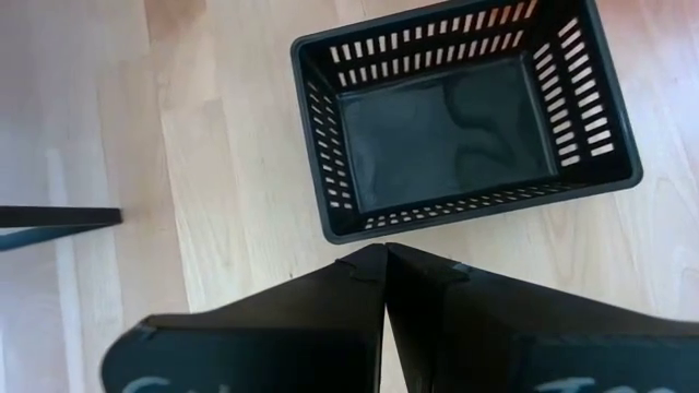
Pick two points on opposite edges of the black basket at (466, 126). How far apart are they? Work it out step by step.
Actual size ≈ 15.3 cm
Edge pixels: (306, 139), (616, 80)
Size in pixels = sqrt((616 - 306)^2 + (139 - 80)^2) = 316 px
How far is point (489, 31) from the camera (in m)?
0.200
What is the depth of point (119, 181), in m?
0.254
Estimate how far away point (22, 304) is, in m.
0.253
